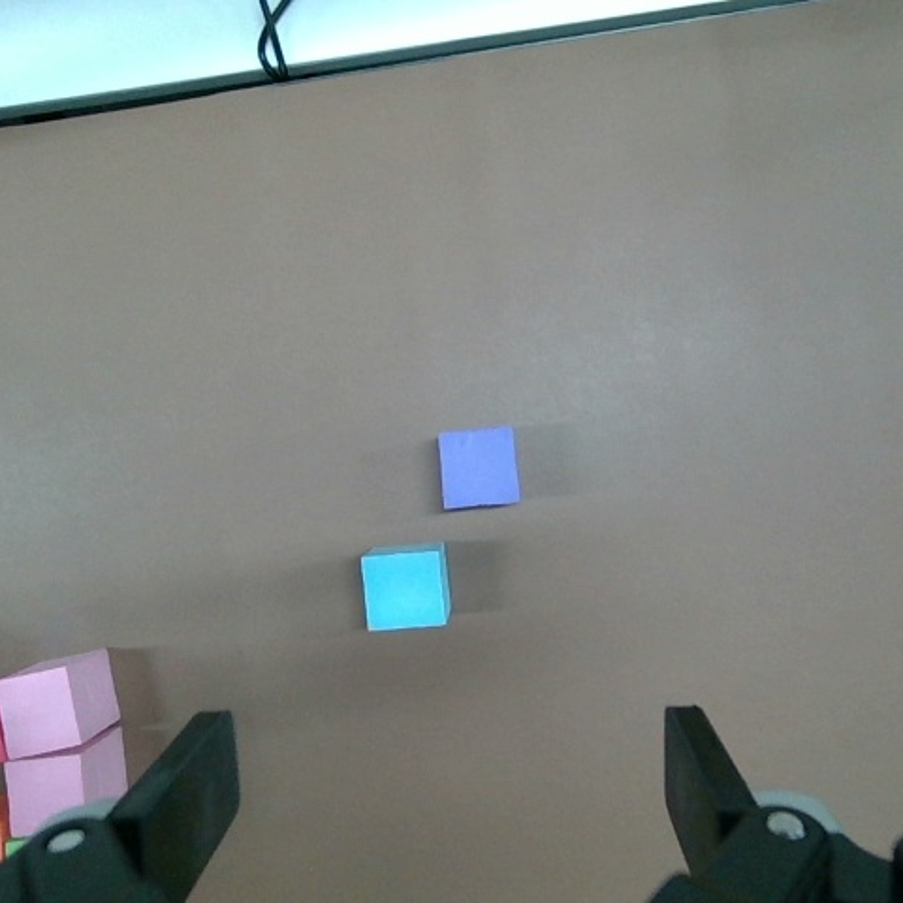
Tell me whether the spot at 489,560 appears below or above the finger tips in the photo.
Above.
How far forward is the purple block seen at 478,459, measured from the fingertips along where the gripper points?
40.4 centimeters.
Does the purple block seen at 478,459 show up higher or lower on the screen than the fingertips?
Higher.
